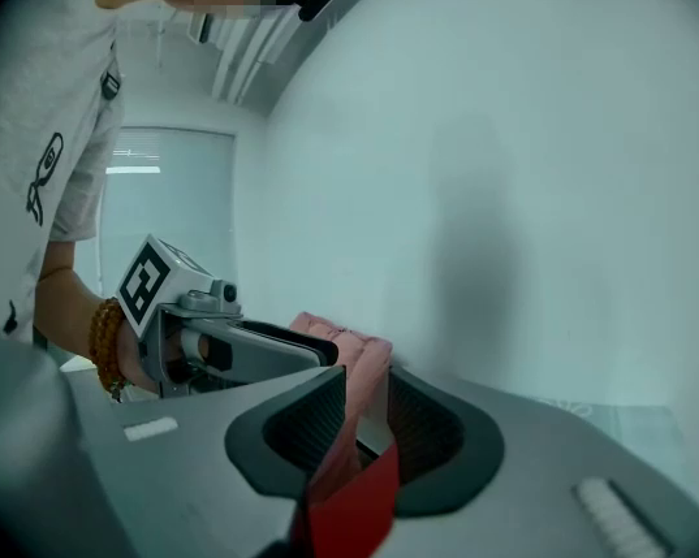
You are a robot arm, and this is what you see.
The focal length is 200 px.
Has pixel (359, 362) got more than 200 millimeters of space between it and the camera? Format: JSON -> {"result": true}
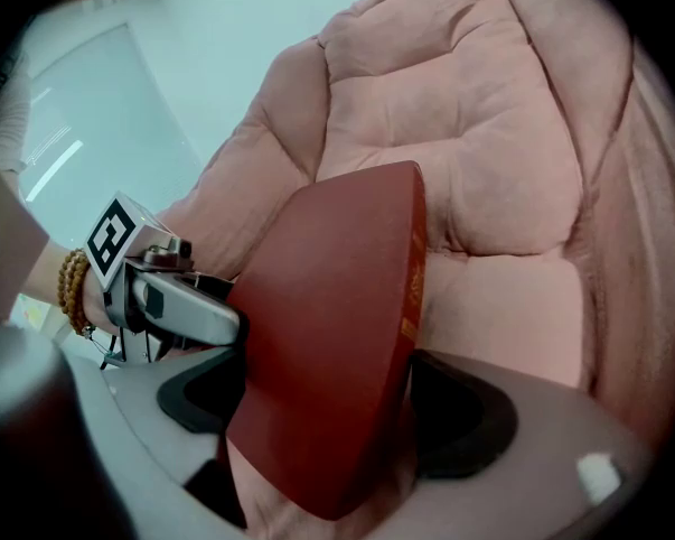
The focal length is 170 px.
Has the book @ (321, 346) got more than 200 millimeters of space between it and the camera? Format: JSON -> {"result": false}
